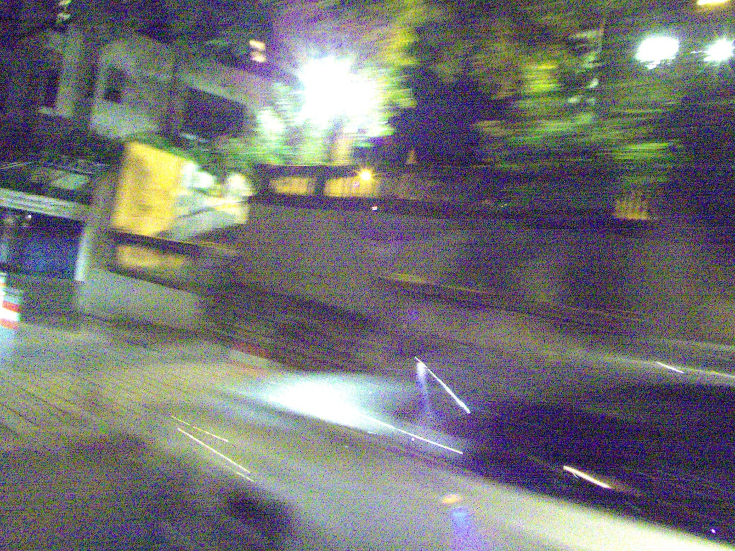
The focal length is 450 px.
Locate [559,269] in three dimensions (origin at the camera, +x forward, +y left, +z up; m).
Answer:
(8.33, -3.59, 0.11)

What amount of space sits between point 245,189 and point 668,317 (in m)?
14.6

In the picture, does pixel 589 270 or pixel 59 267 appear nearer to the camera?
pixel 589 270

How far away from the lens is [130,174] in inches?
432

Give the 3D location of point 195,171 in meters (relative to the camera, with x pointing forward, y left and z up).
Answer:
(14.45, 5.34, 3.10)

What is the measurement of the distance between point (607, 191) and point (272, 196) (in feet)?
31.5

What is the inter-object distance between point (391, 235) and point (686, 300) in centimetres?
636

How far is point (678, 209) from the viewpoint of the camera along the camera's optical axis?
479 centimetres

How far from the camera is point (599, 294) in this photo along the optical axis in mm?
7934

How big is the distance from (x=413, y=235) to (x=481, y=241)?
59.5 inches

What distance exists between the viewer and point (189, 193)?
46.9ft

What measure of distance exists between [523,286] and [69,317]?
31.7ft

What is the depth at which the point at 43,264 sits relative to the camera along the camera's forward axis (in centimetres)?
1847

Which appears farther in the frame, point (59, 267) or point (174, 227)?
point (59, 267)

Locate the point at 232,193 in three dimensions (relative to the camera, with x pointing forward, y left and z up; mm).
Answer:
(16246, 4735, 2795)

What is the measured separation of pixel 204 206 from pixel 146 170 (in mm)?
3969

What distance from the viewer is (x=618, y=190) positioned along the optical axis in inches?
184

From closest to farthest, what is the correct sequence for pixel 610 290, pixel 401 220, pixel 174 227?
pixel 610 290
pixel 401 220
pixel 174 227

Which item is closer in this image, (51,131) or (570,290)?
(570,290)

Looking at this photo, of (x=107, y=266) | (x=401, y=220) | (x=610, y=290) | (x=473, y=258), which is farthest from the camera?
(x=107, y=266)

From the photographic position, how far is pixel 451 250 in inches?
377

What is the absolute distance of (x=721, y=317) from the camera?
4.48 m

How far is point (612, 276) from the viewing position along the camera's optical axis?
7.87m
